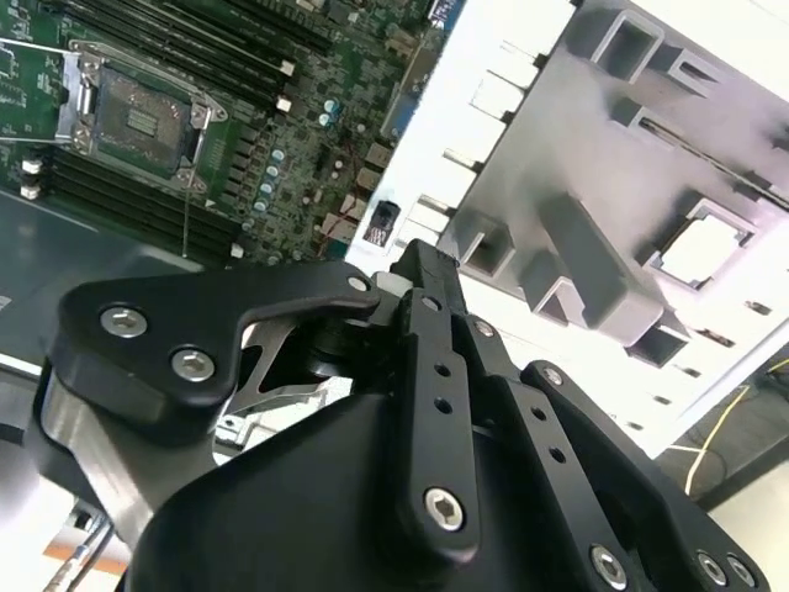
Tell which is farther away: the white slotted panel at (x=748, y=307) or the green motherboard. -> The white slotted panel.
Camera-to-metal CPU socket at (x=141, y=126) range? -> About 32.7 centimetres.
